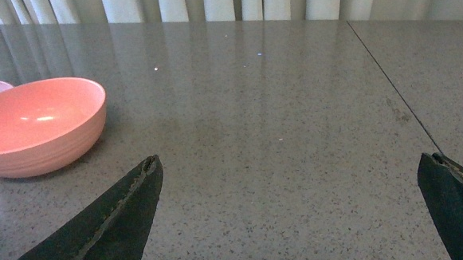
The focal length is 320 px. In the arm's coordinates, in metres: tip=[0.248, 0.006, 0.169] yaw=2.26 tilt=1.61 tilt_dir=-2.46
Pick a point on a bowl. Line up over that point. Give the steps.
Bowl: at (52, 118)
Spot straight below the gripper: below the picture
Error right in the picture: about -0.259 m
Error up in the picture: about 0.244 m
Picture right, in the arm's axes = (cos(yaw), sin(yaw)) = (cos(2.26), sin(2.26)) = (-0.636, 0.772)
Picture up, in the arm's axes = (-sin(yaw), cos(yaw)) = (-0.772, -0.636)
Move = error right * picture right + error up * picture up = -0.259 * (-0.636, 0.772) + 0.244 * (-0.772, -0.636) = (-0.024, -0.355) m
New position = tip + move = (0.248, 0.006) + (-0.024, -0.355) = (0.224, -0.349) m
Distance to move = sqrt((-0.024)^2 + (-0.355)^2) = 0.356 m
Lined up before the move (within 0.02 m)? 0.356 >= 0.02, so no
